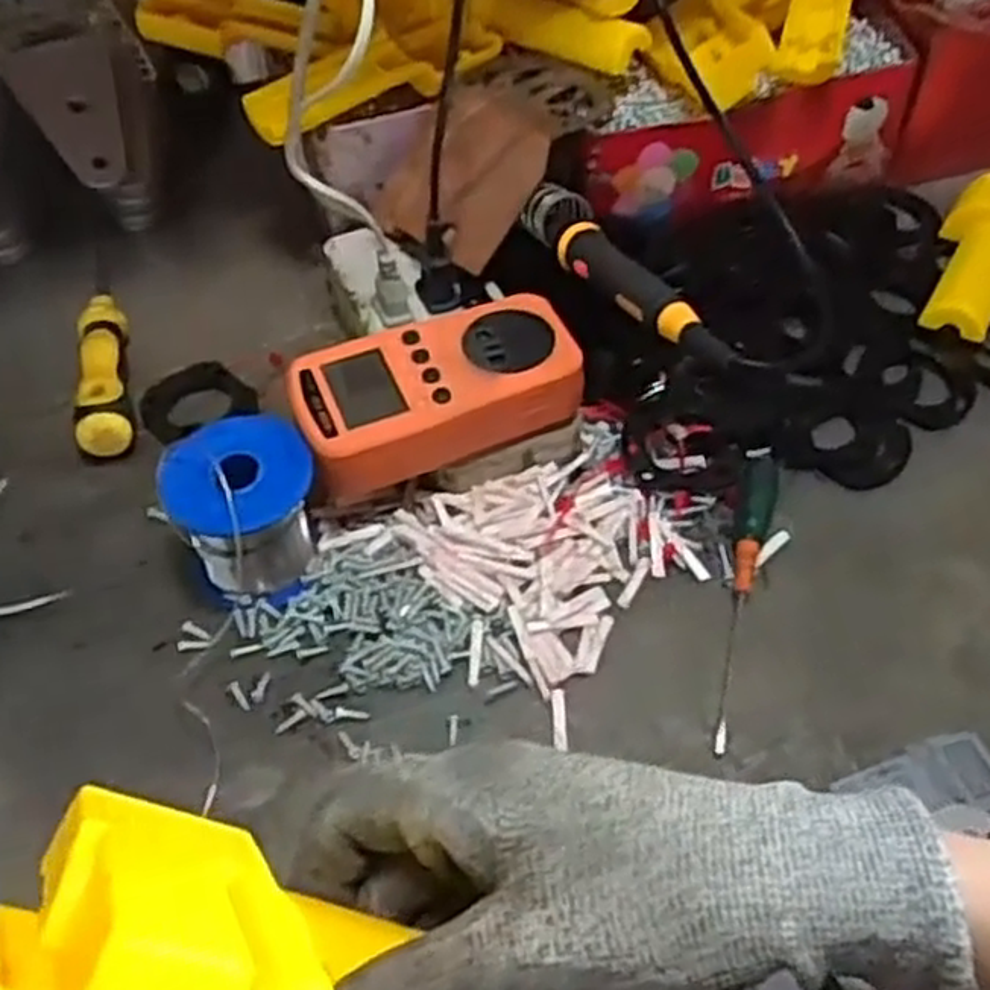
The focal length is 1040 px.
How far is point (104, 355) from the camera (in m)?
0.554
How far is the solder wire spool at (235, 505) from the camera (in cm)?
46.1
